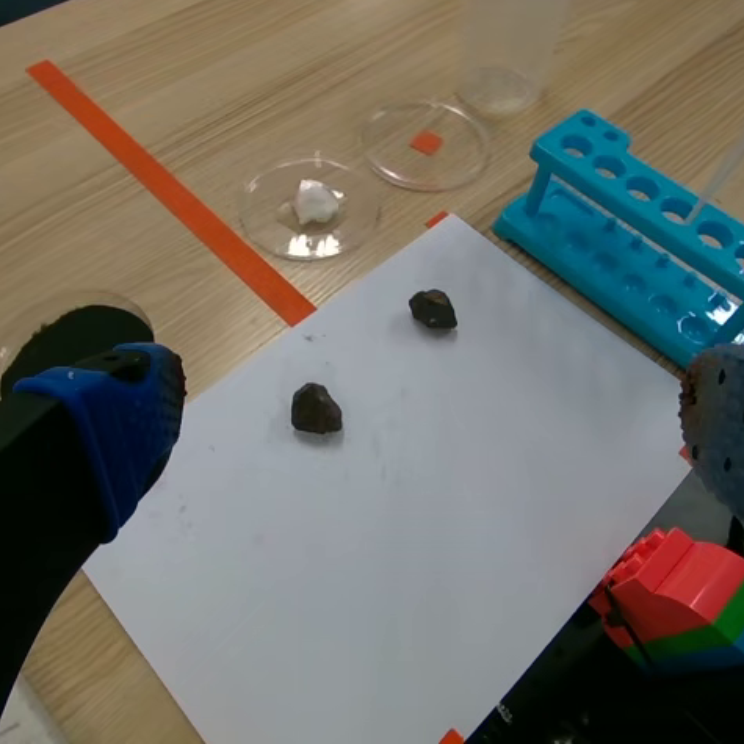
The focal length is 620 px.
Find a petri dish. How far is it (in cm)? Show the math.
Location: (418, 144)
Edges: (364, 146), (487, 146)
Apparent size = 487 - 364 = 123 px
Real size ≈ 9.0 cm
Depth = focal length · real size / apparent size = 620 · 9.0 / 123 = 45.4 cm
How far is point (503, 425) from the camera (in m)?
0.334
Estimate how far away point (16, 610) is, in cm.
7.7
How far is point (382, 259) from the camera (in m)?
0.390
